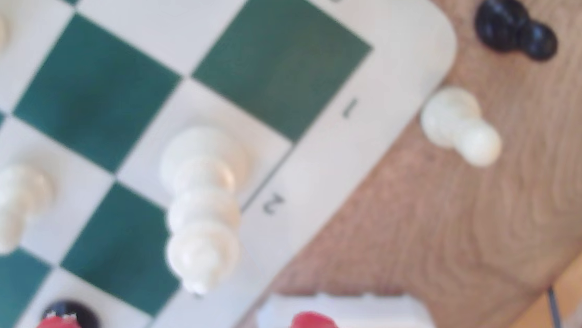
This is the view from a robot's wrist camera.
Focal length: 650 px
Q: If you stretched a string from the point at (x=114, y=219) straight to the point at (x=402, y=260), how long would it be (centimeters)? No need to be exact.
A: 9 cm
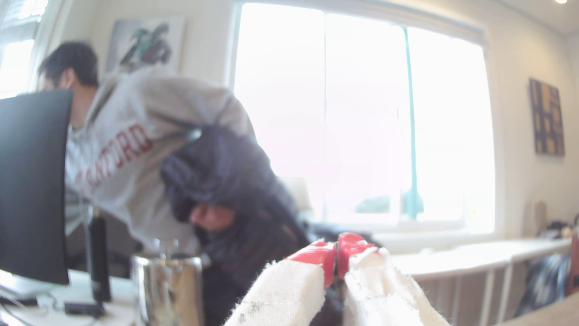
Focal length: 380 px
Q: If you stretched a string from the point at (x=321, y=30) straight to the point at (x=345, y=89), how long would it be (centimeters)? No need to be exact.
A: 39 cm
